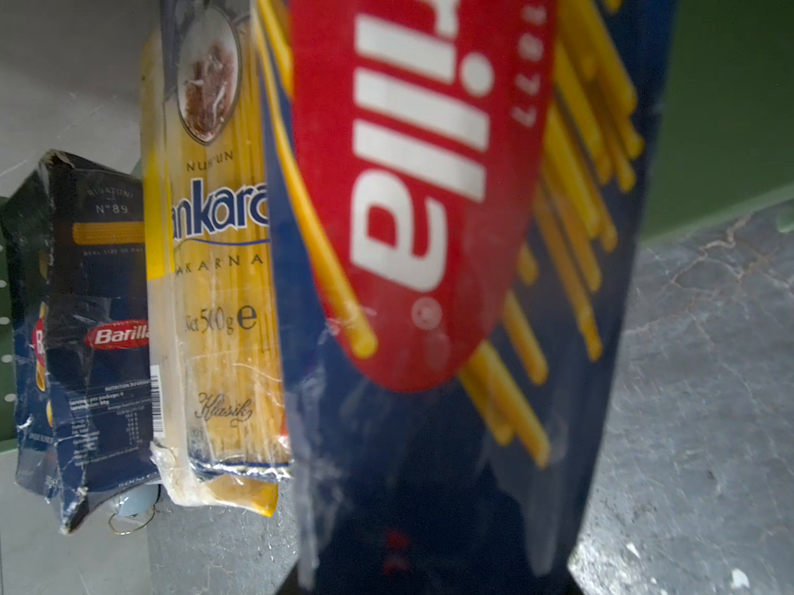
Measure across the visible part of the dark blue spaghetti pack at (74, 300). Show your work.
Actual size ≈ 19.7 cm
Opposite edges: (67, 153), (86, 514)
Size in the image = sqrt((86 - 67)^2 + (514 - 153)^2) = 361 px
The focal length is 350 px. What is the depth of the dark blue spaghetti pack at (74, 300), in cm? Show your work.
Depth = focal length * actual size / size in the image = 350 * 19.7 / 361 = 19.1 cm
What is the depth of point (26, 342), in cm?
26.0
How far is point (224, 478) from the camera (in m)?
0.172
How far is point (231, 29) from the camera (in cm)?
14.8
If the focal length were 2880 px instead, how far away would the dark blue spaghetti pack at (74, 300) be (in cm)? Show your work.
Depth = focal length * actual size / size in the image = 2880 * 19.7 / 361 = 157.2 cm
